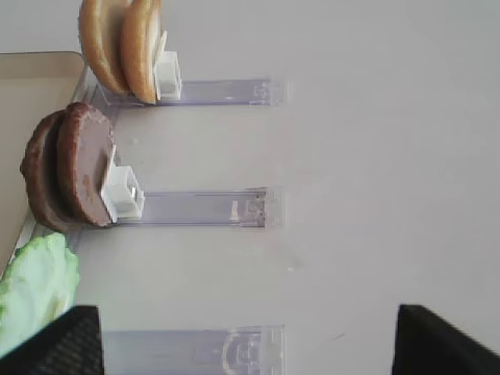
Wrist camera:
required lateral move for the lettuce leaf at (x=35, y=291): left
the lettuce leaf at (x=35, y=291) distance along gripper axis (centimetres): 15
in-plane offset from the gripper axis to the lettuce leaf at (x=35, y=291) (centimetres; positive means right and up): (-12, -7)
